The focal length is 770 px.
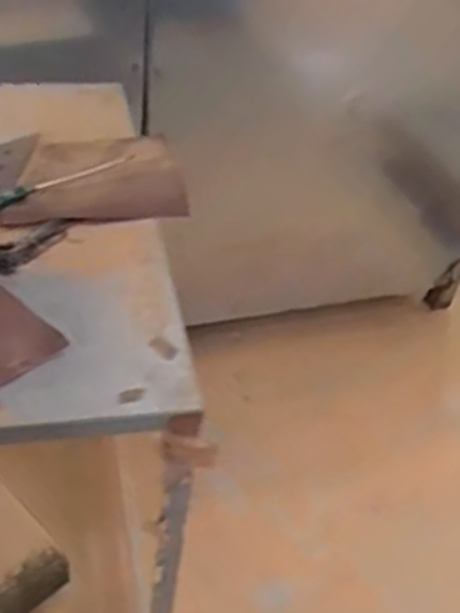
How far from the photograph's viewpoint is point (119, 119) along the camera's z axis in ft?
4.411

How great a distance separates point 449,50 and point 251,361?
909mm

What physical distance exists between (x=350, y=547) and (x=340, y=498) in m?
0.137

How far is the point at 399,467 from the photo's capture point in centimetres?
202.1

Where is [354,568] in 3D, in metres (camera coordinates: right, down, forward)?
(0.289, 0.612, 1.782)

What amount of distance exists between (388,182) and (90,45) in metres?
0.851

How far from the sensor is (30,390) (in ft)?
2.904

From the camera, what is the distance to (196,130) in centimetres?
173.0

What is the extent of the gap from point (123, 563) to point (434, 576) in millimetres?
730

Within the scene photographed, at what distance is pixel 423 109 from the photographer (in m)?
1.870

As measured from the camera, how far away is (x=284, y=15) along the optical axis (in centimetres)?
160.3

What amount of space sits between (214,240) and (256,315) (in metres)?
0.290

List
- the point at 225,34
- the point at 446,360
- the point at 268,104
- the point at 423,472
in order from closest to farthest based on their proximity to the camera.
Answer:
1. the point at 225,34
2. the point at 268,104
3. the point at 423,472
4. the point at 446,360

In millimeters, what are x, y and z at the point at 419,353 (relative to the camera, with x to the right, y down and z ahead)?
(547, 139, 2261)

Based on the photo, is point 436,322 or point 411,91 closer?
point 411,91

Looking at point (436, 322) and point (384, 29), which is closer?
point (384, 29)

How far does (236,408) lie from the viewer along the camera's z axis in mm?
2005

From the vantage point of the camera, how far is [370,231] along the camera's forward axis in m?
2.074

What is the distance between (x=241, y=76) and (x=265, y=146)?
207mm

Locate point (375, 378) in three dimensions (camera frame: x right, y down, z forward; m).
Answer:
(0.404, 0.203, 2.160)

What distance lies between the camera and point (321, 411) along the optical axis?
2098 millimetres

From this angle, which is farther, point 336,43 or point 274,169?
point 274,169

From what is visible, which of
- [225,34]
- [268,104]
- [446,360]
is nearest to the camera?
[225,34]
